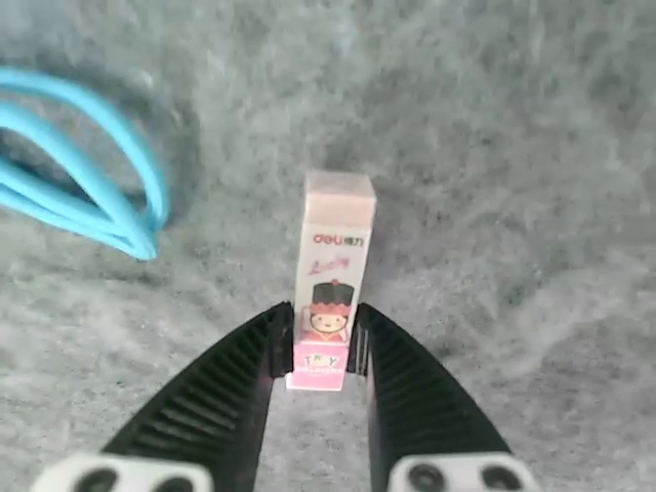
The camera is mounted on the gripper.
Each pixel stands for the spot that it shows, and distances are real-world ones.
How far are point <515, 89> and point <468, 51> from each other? The distance is about 15 millimetres.
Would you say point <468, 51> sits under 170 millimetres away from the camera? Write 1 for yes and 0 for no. 1
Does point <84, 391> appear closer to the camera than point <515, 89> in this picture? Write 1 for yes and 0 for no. 0
